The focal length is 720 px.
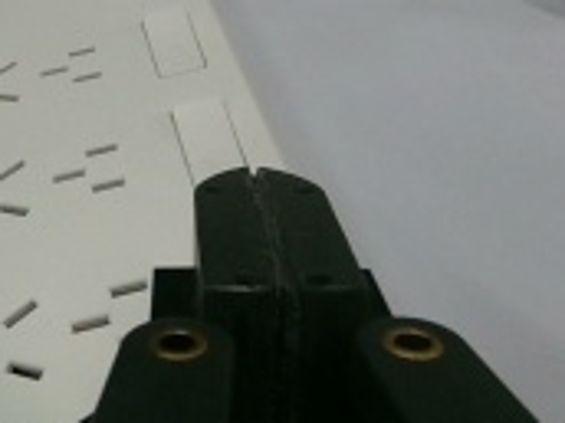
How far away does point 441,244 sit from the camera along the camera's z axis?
18.5 cm

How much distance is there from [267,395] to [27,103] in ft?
0.456

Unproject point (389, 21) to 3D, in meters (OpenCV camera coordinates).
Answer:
(0.036, -0.065, 0.247)

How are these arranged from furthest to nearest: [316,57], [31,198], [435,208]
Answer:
[316,57], [435,208], [31,198]

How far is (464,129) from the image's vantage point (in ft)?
0.694

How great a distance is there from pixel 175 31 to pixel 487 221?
101mm

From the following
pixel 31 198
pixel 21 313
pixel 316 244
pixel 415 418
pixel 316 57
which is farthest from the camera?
pixel 316 57

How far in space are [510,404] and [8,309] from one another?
11.2 cm

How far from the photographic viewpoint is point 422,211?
0.192m

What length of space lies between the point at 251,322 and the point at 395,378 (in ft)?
0.057

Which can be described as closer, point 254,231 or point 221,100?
point 254,231

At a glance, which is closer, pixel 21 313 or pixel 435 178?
pixel 21 313

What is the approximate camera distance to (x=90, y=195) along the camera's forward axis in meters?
0.166

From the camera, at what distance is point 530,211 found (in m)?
0.191

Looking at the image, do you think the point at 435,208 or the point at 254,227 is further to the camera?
the point at 435,208

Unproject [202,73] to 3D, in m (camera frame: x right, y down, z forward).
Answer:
(-0.022, -0.038, 0.193)

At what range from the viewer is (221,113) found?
180 mm

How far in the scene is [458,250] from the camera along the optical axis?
0.183 m

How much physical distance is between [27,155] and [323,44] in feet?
0.361

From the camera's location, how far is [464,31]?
0.793ft

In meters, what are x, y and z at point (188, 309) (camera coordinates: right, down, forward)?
(-0.012, 0.012, 0.087)

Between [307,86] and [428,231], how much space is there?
0.066 metres

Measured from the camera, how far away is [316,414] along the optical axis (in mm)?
79
